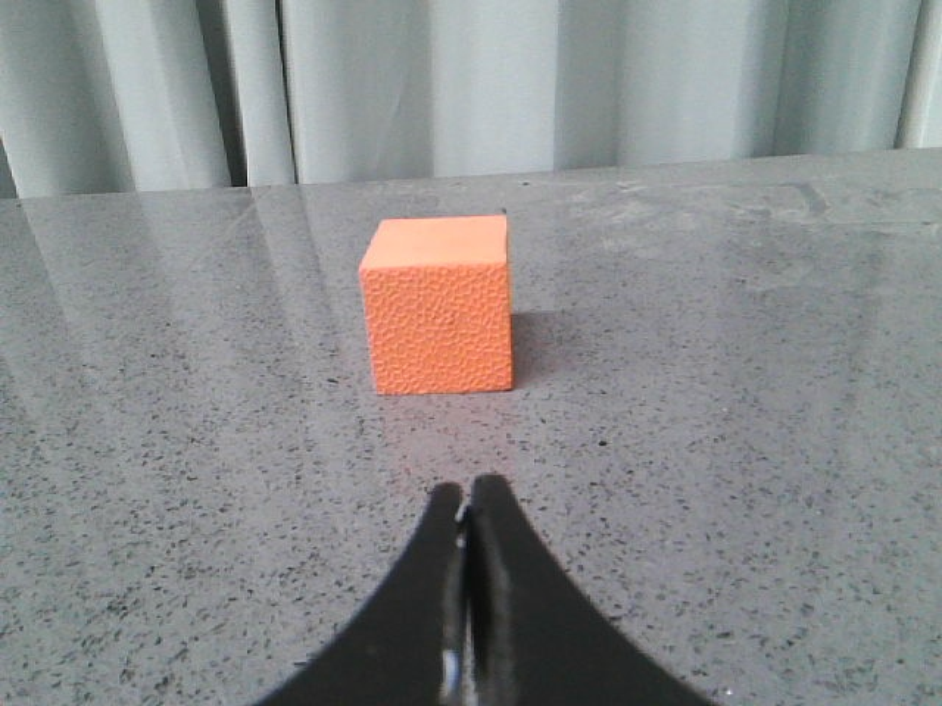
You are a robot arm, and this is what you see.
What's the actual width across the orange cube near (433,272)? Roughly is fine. Roughly 0.06 metres.
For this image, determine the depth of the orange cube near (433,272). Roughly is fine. Its depth is about 0.29 metres.
